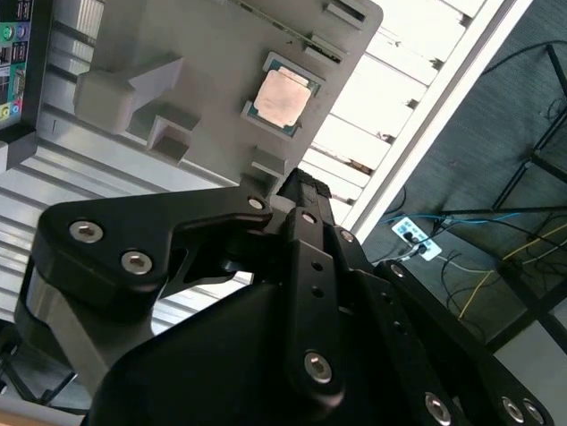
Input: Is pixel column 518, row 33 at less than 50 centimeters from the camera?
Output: no
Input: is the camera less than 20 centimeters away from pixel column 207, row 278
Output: yes
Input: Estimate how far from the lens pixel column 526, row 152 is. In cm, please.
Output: 122.2 centimeters
